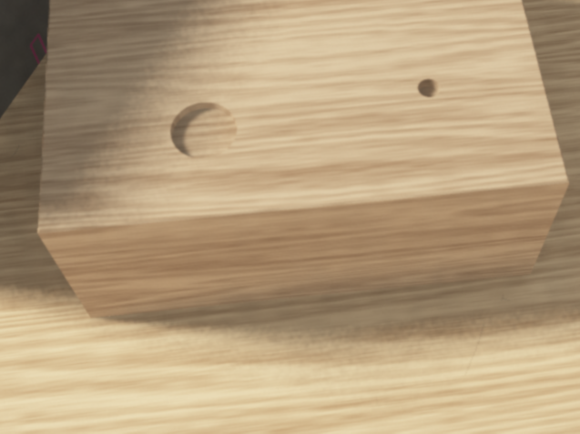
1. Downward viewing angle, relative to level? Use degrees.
63
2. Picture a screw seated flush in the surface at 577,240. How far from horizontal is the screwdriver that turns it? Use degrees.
90
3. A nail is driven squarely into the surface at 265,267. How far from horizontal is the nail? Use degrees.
0
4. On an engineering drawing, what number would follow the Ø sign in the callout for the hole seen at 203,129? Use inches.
0.7
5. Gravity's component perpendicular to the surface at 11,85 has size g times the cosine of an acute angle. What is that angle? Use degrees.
90
